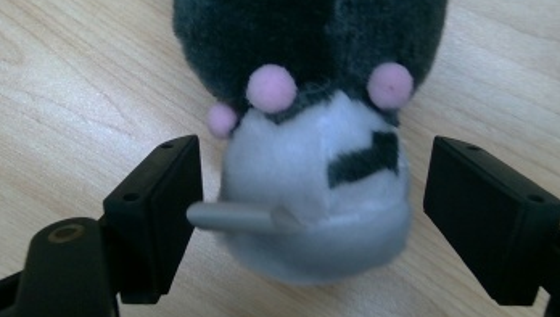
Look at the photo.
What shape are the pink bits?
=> Round, like little balls
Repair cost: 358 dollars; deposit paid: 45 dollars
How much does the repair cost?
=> 358 dollars
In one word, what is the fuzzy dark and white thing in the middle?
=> Toy
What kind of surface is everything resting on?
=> A pale wood-grain surface
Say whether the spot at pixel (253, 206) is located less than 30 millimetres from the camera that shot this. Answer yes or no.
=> no
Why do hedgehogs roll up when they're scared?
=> They curl up so their spines protect their soft face and belly from predators.
